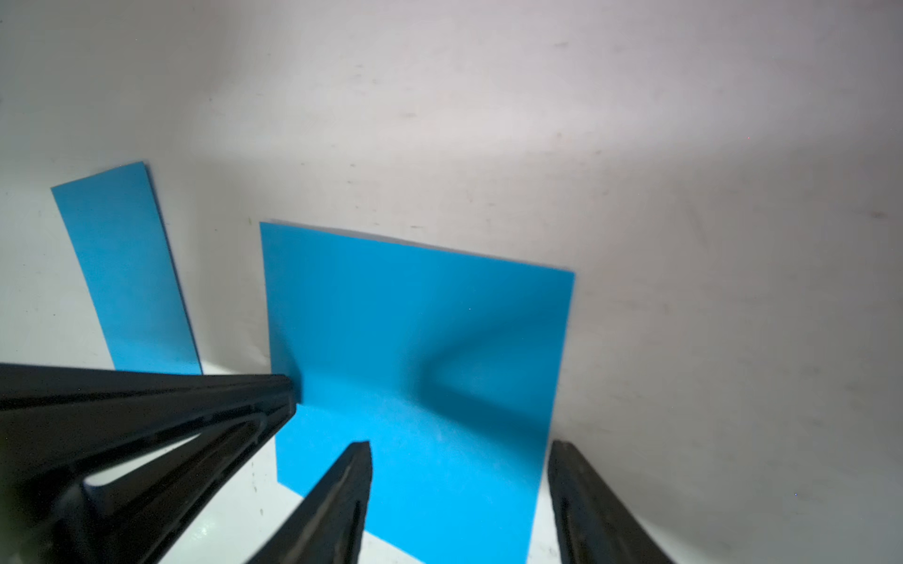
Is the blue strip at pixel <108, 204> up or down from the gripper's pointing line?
up
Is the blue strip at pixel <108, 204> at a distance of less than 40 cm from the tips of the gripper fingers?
yes
